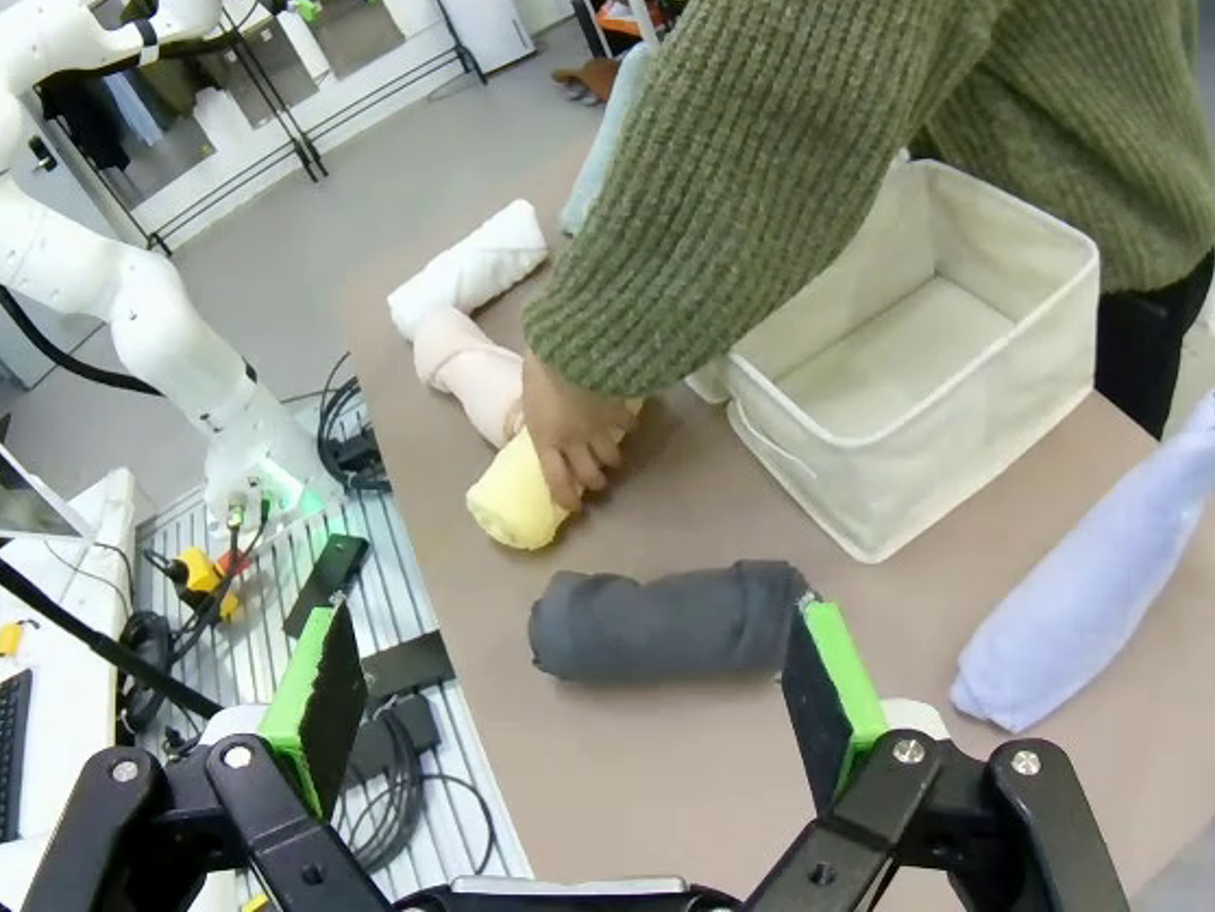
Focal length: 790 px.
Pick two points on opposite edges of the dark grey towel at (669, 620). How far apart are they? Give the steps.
Physical span ≈ 7.2 cm
Edges: (667, 577), (673, 677)
Span in pixels = √((673 − 667)² + (677 − 577)²) = 100 px
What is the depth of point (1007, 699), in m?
0.427
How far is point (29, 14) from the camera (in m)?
0.739
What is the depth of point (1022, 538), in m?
0.527
